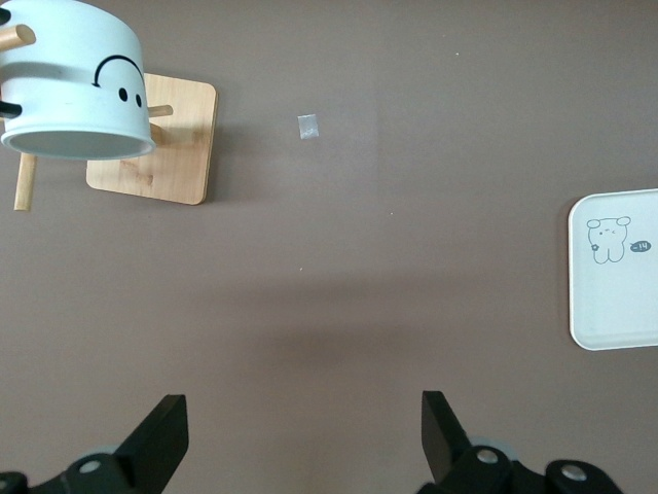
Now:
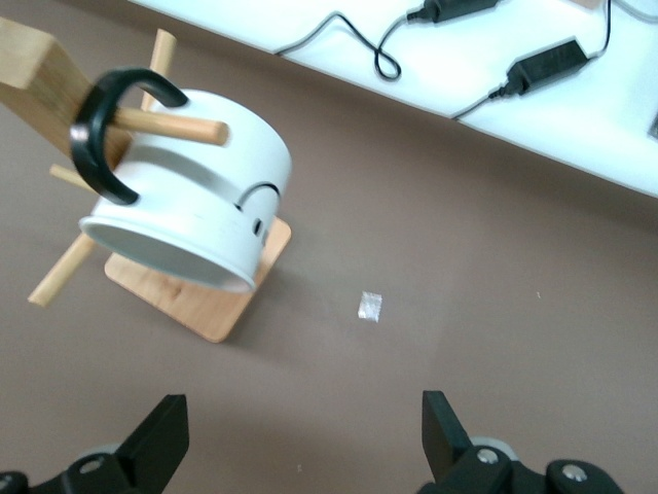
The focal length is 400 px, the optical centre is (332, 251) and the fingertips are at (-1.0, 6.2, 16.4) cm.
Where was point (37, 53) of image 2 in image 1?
out of view
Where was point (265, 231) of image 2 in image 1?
[136, 96]
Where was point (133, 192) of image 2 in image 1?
[14, 105]
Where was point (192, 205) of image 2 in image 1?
[59, 97]
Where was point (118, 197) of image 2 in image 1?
[9, 113]
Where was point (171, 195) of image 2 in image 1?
[40, 95]
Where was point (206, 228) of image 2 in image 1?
[79, 110]
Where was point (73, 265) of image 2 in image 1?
[28, 175]
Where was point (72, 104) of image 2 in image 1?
out of view
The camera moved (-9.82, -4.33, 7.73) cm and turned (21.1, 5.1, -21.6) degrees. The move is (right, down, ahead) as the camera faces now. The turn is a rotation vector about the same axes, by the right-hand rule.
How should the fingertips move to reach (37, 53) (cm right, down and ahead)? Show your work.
Match in image 1: out of view, so can't triangulate
Depth ≈ 14.4 cm
Right of the camera = (x - centre x) × depth / focal length = (37 - 332) × 14.4 / 400 = -10.6 cm
Down from the camera = (y - centre y) × depth / focal length = (53 - 251) × 14.4 / 400 = -7.1 cm
Offset = (right, down, depth) - fingertips = (-10.6, -7.1, 14.4) - (-1.0, 6.2, 16.4) = (-9.6, -13.3, -2.0) cm
Between the fingers? no
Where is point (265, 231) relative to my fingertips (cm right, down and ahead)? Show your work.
Match in image 1: (136, 96)
Lens distortion: small
Without the rotation = (136, 96) rotated by (-21.1, -5.1, 21.6) degrees = (154, 182)
Shift in x = 154 - 265 = -111 px
Pixels from centre = 154 - 332 = -178 px
Depth = (focal length × move right - pixels from centre × move ahead) / shift = (400 × (-9.82) - (-178) × 7.73) / (-111) = (-3928 - (-1375.94)) / (-111) = -2552.06 / (-111) = 23.0 cm
Right of the camera = (x - centre x) × depth / focal length = (265 - 332) × 23.0 / 400 = -3.9 cm
Down from the camera = (y - centre y) × depth / focal length = (231 - 251) × 23.0 / 400 = -1.1 cm
Offset = (right, down, depth) - fingertips = (-3.9, -1.1, 23.0) - (-1.0, 6.2, 16.4) = (-2.9, -7.3, 6.6) cm
Between the fingers? no
